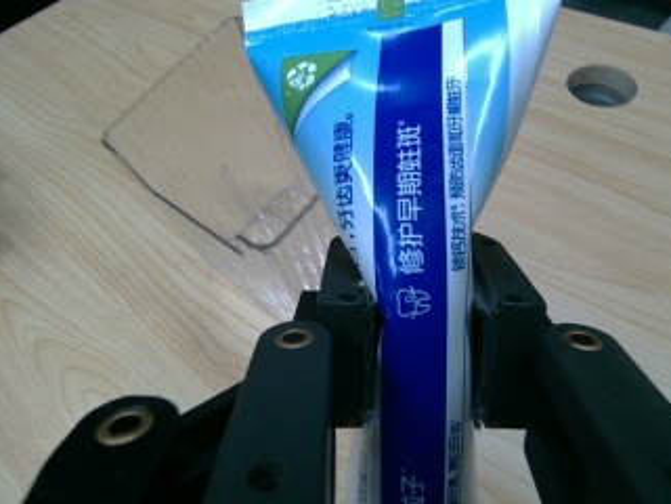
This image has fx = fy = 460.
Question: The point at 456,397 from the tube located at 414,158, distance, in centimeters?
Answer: about 4.2 centimeters

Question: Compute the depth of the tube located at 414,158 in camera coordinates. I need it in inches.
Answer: about 3.0 inches

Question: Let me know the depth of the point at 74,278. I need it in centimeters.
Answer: about 30.7 centimeters

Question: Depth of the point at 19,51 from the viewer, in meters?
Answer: about 0.475 meters

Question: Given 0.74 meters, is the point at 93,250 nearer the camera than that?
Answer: yep

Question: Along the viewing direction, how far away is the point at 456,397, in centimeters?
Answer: about 7.8 centimeters

